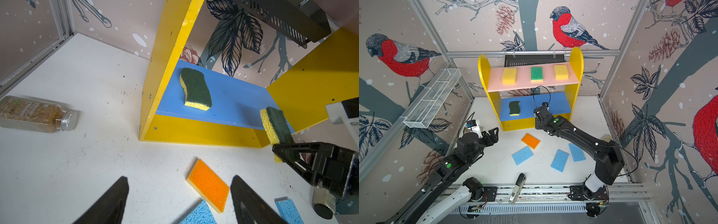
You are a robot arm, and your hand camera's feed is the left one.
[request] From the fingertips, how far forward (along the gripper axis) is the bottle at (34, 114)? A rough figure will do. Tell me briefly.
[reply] Around 16 cm forward.
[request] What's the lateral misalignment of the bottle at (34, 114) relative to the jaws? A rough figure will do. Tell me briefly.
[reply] 28 cm left or so.
